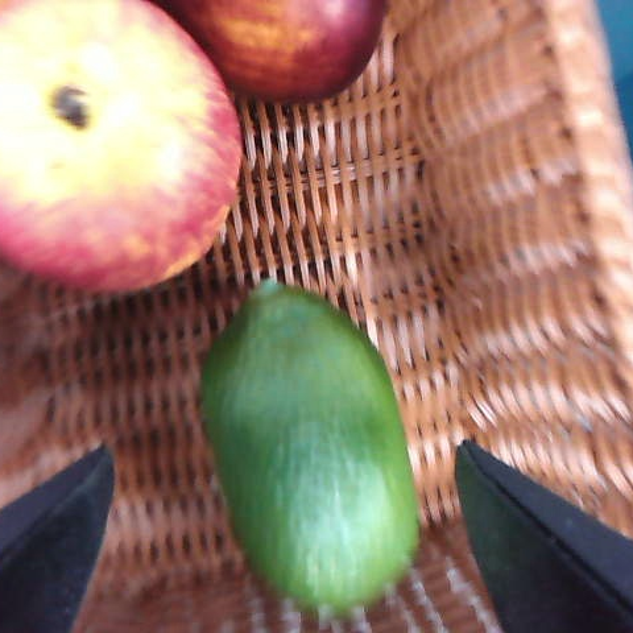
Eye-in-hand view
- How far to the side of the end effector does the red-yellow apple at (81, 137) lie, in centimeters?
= left by 4.3
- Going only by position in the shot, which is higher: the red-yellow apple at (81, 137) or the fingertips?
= the red-yellow apple at (81, 137)
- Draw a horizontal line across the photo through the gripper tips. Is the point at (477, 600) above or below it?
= below
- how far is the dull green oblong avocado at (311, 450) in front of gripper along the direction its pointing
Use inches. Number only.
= 0.5
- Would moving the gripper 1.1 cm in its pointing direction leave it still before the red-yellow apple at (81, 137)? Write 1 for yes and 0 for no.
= 1
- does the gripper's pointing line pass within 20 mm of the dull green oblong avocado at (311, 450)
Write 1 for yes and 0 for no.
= 1
